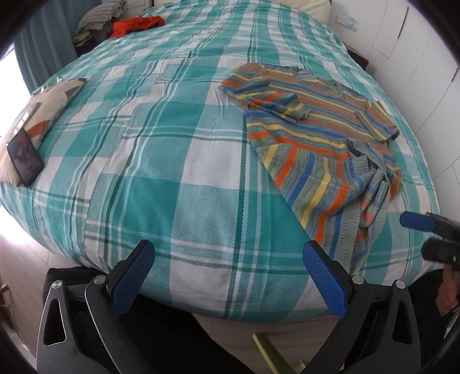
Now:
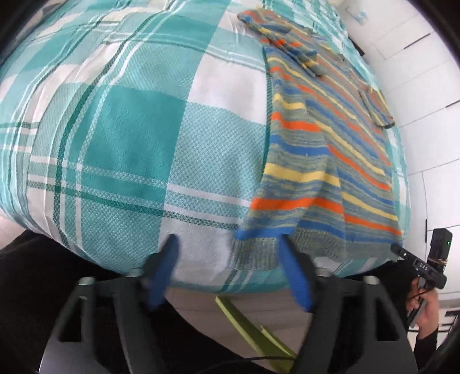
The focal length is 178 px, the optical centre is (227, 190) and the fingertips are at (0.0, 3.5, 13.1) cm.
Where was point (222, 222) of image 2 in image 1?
[208, 262]
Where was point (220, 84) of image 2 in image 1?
[203, 164]
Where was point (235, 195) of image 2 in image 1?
[217, 244]
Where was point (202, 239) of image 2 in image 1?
[198, 274]
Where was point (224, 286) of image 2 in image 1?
[226, 312]
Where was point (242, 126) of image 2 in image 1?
[219, 195]
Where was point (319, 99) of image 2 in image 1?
[297, 146]
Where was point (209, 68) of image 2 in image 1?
[195, 152]
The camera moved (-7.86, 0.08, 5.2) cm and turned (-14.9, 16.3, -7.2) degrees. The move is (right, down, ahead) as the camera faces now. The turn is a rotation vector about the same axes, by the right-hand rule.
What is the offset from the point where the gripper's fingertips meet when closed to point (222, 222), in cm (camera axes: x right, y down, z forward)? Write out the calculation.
Same point in image 1: (208, 262)
Lens distortion: small
Corrected for the turn = (208, 262) rotated by (14.9, -16.3, 7.2) degrees = (150, 209)
Disparity in x = 150 − 222 = -72 px
Pixels from centre = 150 − 227 = -77 px
Depth = (focal length × move right − pixels from centre × move ahead) / disparity = (178 × (-7.86) − (-77) × 5.2) / (-72) = (-1399.08 − (-400.4)) / (-72) = -998.68 / (-72) = 13.9 cm
Right of the camera = (x − centre x) × depth / focal length = (222 − 227) × 13.9 / 178 = -0.4 cm
Down from the camera = (y − centre y) × depth / focal length = (222 − 190) × 13.9 / 178 = 2.5 cm
Offset = (right, down, depth) − fingertips = (-0.4, 2.5, 13.9) − (0.0, 3.5, 13.1) = (-0.4, -1.0, 0.8) cm
Between the fingers? maybe
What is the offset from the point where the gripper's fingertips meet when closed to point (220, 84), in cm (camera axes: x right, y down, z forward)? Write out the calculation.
Same point in image 1: (203, 164)
Lens distortion: significant, but it mostly cancels in the depth
Corrected for the turn = (203, 164) rotated by (14.9, -16.3, 7.2) degrees = (151, 102)
Disparity in x = 151 − 220 = -69 px
Pixels from centre = 151 − 227 = -76 px
Depth = (focal length × move right − pixels from centre × move ahead) / disparity = (178 × (-7.86) − (-76) × 5.2) / (-69) = (-1399.08 − (-395.2)) / (-69) = -1003.88 / (-69) = 14.5 cm
Right of the camera ≈ -0.7 cm
Down from the camera ≈ -9.9 cm
Offset = (right, down, depth) − fingertips = (-0.7, -9.9, 14.5) − (0.0, 3.5, 13.1) = (-0.7, -13.4, 1.4) cm
Between the fingers? no
